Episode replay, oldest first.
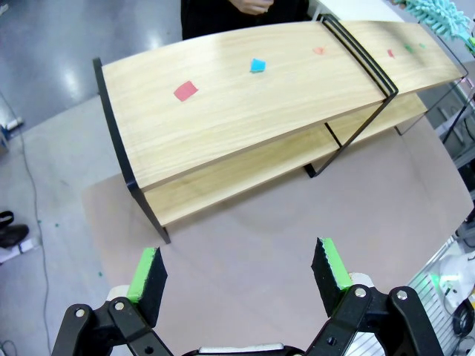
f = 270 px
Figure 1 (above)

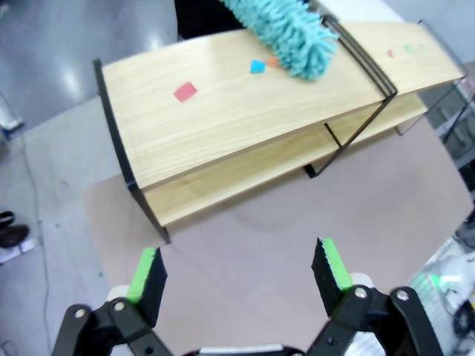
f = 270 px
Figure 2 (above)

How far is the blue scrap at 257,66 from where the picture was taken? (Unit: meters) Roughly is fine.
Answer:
about 0.35 m
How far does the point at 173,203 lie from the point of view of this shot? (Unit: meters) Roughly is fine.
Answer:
about 0.45 m
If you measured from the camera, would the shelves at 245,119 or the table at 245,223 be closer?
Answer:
the shelves
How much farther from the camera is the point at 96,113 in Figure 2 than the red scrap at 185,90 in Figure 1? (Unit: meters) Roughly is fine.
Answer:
1.27 m
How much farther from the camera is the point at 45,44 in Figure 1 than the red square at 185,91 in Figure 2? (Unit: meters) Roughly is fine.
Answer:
1.38 m
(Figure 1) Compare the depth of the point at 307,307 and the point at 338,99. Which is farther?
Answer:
the point at 307,307
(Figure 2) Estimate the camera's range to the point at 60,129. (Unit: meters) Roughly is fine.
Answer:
about 1.51 m
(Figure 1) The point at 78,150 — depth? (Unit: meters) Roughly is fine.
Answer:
about 1.48 m
